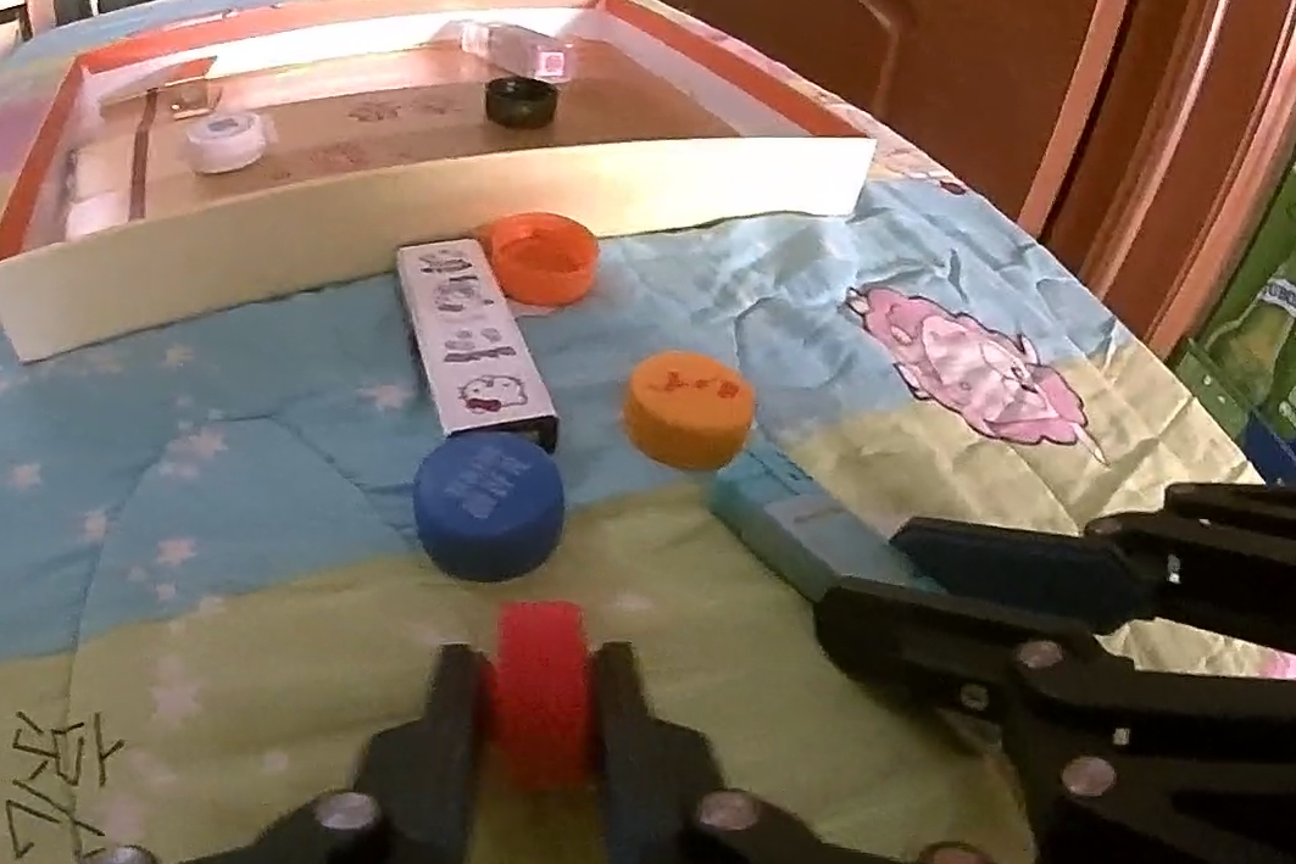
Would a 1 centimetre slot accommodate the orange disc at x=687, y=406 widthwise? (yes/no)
no
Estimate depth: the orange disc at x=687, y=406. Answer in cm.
16.3
